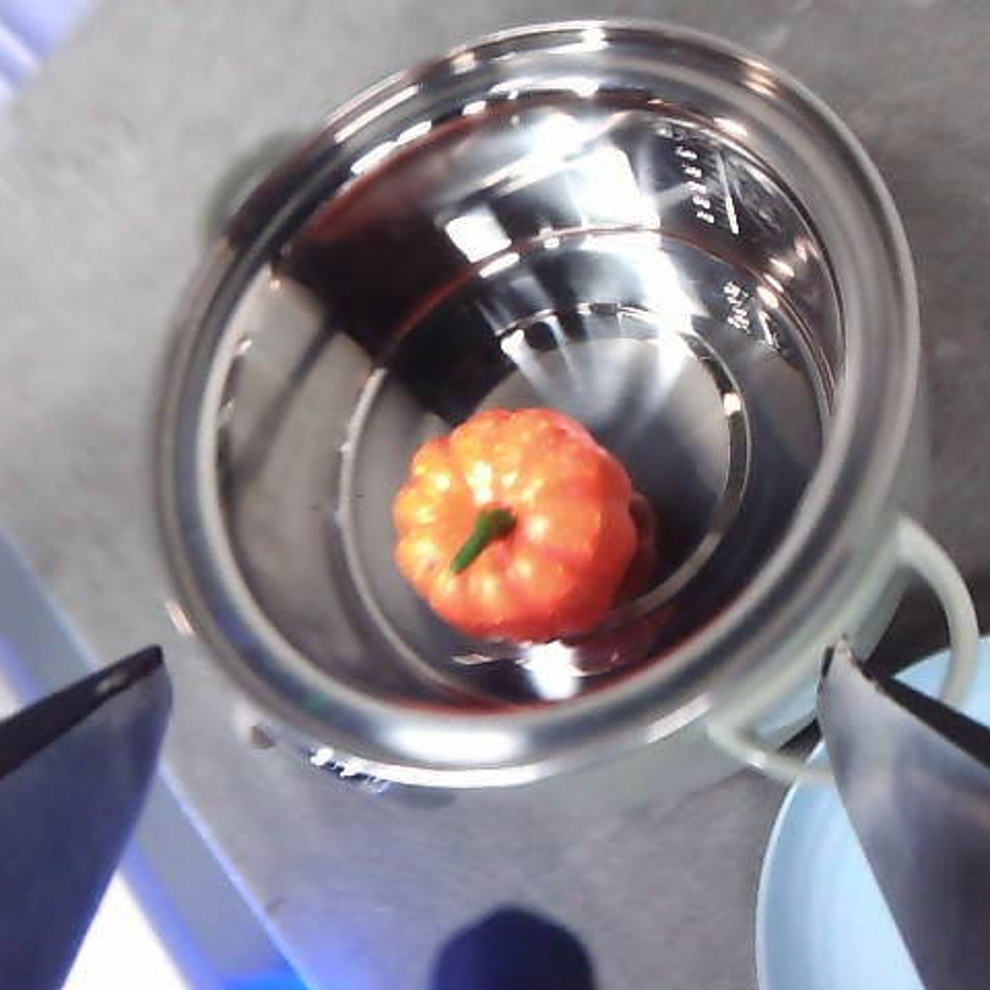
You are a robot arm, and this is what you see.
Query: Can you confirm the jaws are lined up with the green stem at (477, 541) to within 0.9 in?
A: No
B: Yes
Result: A
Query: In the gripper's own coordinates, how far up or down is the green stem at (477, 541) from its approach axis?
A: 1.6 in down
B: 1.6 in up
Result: A
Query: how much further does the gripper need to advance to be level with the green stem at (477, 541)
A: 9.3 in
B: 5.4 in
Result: B
